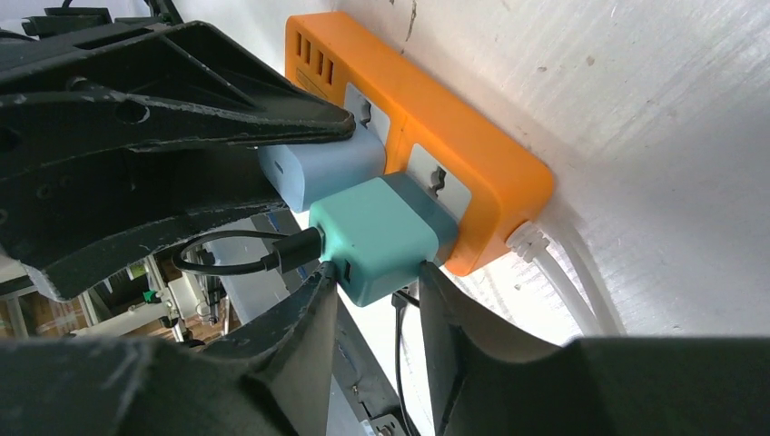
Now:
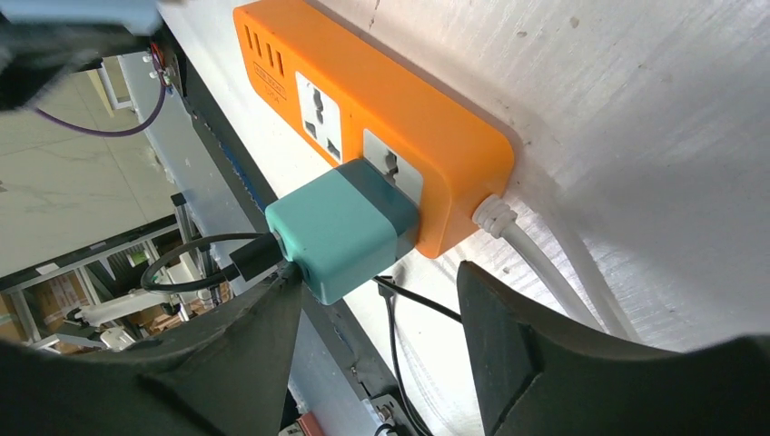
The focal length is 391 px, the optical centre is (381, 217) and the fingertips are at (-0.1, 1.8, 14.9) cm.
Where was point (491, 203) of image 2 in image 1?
[528, 228]
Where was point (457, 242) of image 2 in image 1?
[486, 262]
